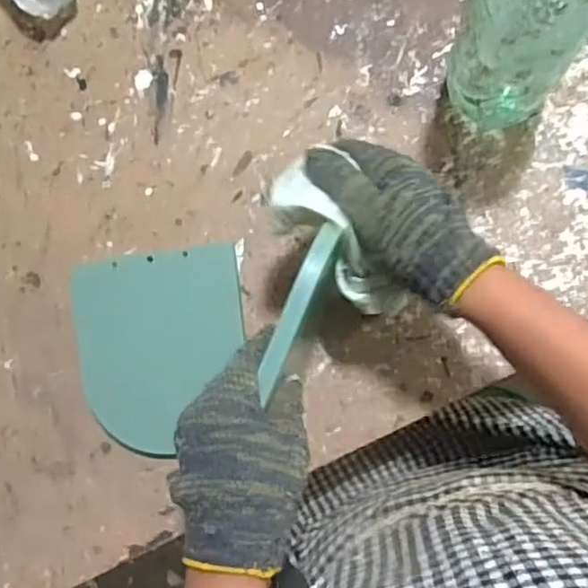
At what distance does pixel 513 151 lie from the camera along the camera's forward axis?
0.523 metres

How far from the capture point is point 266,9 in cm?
55.9

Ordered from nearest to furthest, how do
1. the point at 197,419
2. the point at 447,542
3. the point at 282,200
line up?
the point at 447,542
the point at 197,419
the point at 282,200

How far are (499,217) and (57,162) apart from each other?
0.386 meters

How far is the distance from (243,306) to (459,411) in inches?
8.89

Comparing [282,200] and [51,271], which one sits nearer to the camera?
[282,200]

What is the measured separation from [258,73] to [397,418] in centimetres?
31.8

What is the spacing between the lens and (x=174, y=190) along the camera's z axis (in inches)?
21.89

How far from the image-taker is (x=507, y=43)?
392mm

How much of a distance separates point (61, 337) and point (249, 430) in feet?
0.925

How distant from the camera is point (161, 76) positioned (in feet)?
1.855

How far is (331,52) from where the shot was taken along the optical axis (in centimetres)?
54.9

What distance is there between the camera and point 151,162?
0.559 m

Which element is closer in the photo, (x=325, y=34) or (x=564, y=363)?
(x=564, y=363)

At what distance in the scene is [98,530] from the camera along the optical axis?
540mm

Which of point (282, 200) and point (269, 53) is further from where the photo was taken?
point (269, 53)

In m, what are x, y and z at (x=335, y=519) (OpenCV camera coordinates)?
(0.034, 0.186, 0.498)

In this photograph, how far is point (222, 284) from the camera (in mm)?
538

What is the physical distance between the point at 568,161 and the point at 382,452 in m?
0.315

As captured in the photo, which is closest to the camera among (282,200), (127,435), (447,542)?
(447,542)

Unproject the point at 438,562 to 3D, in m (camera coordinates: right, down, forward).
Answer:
(0.070, 0.130, 0.292)

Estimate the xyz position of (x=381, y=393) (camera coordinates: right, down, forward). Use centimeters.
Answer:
(7.3, 8.5, 51.7)

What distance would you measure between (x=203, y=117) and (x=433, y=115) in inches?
7.71
